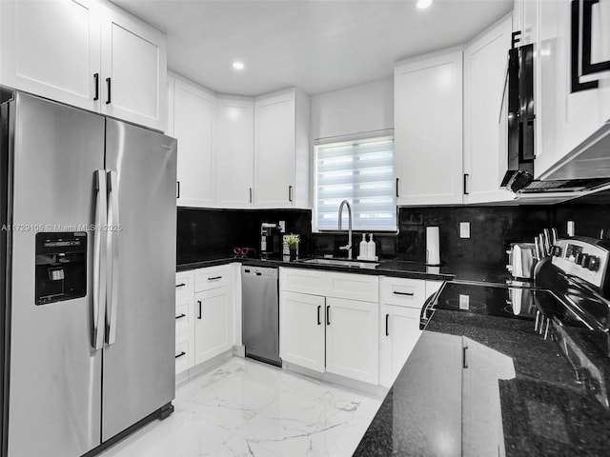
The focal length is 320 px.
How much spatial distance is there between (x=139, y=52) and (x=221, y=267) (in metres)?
1.68

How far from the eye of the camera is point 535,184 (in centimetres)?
115

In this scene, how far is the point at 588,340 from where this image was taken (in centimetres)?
87

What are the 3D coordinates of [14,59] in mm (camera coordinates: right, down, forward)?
(-1316, -767, 1441)

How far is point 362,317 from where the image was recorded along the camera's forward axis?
233cm

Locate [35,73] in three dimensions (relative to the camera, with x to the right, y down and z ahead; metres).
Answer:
(-1.29, -0.74, 1.52)

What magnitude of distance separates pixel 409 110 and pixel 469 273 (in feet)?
4.22

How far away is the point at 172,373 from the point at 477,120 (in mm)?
2605

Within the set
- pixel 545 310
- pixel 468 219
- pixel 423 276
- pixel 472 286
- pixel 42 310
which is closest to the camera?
pixel 545 310

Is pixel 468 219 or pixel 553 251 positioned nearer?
pixel 553 251

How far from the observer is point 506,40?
6.18 feet

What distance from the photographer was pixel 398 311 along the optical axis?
219 cm

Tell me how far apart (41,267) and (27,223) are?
203mm

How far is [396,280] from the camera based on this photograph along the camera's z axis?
220 centimetres

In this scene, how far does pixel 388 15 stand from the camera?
77.4 inches

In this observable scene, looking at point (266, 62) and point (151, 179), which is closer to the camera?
point (151, 179)

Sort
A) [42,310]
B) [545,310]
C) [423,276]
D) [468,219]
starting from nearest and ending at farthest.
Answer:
1. [545,310]
2. [42,310]
3. [423,276]
4. [468,219]

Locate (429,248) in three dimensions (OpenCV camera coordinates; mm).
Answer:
(984, 154, 2514)

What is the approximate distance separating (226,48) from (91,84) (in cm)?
99

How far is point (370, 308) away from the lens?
2.29 meters

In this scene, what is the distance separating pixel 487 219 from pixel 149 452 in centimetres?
266

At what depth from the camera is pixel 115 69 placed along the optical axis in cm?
187

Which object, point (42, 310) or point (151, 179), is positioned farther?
point (151, 179)
